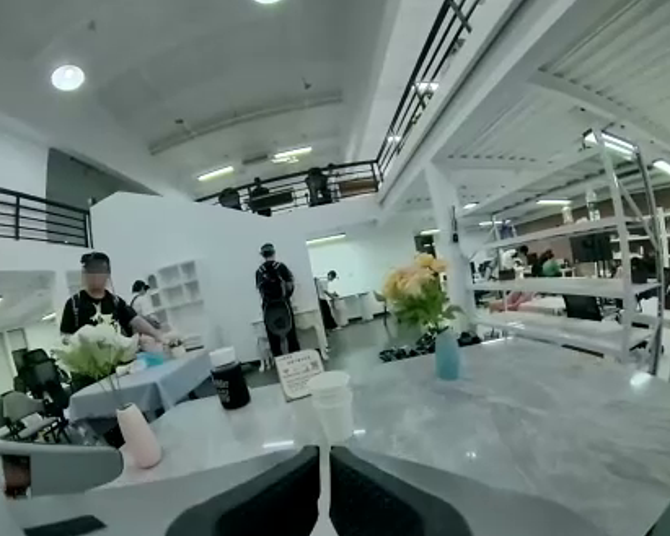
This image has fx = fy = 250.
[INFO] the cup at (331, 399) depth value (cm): 35
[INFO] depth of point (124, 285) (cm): 334
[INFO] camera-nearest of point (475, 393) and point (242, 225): point (475, 393)
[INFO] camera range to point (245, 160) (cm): 644
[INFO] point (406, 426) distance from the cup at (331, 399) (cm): 15
